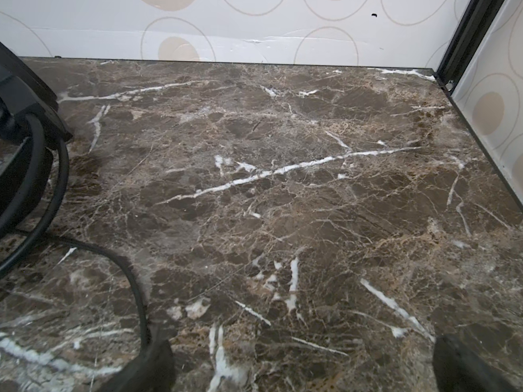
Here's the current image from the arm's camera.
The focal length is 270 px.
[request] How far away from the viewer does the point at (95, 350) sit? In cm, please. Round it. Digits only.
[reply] 19
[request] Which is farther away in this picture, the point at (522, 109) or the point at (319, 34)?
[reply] point at (319, 34)
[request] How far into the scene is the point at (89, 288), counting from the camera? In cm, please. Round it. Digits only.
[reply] 22
